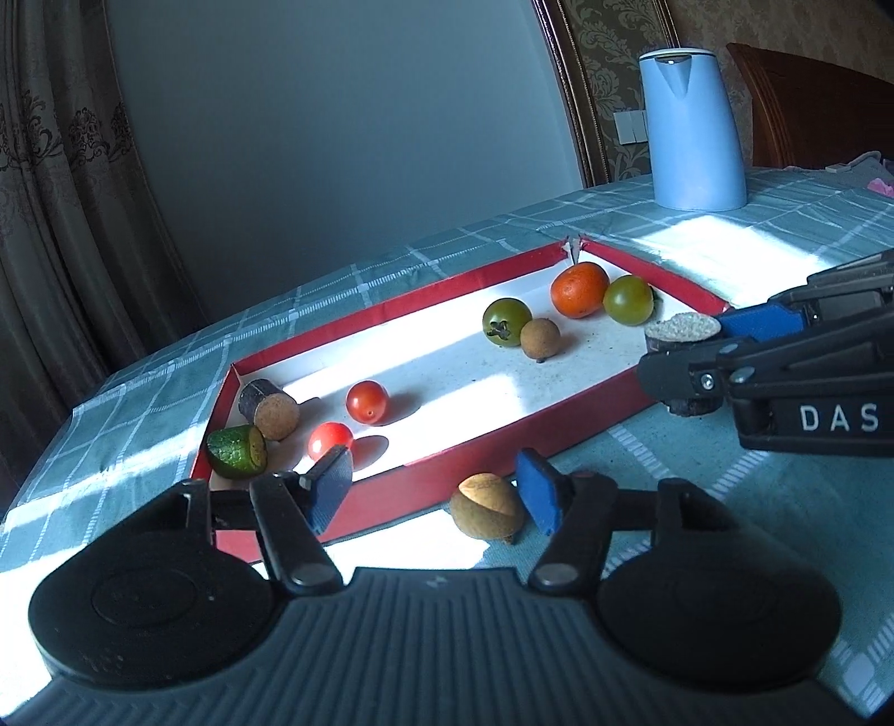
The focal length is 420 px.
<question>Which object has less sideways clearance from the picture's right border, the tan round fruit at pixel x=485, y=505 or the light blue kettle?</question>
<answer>The light blue kettle</answer>
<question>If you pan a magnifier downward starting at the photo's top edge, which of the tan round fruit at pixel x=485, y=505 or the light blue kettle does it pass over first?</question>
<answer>The light blue kettle</answer>
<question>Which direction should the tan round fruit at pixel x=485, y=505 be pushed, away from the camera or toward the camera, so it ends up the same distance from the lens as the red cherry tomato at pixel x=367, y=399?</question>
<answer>Away from the camera</answer>
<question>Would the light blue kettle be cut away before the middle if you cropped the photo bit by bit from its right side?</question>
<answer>Yes</answer>
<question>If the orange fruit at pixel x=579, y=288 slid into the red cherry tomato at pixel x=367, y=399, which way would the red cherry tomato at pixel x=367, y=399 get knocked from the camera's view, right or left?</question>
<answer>Left</answer>
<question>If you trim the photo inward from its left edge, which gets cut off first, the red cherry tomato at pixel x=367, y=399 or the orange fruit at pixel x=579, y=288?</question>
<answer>The red cherry tomato</answer>
